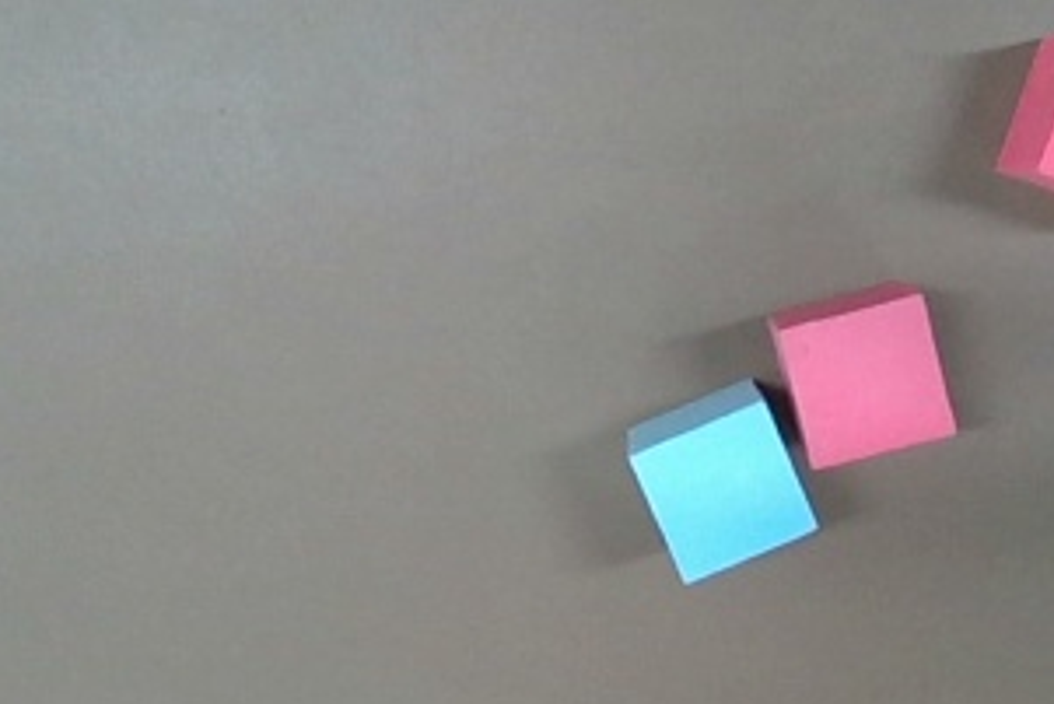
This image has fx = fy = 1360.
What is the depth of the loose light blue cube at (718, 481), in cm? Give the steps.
True span ≈ 6.4 cm
Edge pixels: (650, 510), (796, 450)
Apparent span = √((796 - 650)² + (510 - 450)²) = 158 px
Distance = focal length × true span / apparent span = 1360 × 6.4 / 158 = 55.1 cm
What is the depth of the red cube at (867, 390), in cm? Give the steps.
True span ≈ 6.5 cm
Edge pixels: (843, 299), (884, 455)
Apparent span = √((884 - 843)² + (455 - 299)²) = 161 px
Distance = focal length × true span / apparent span = 1360 × 6.5 / 161 = 54.9 cm
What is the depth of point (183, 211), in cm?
60.1
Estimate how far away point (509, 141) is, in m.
0.594
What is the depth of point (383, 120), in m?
0.593
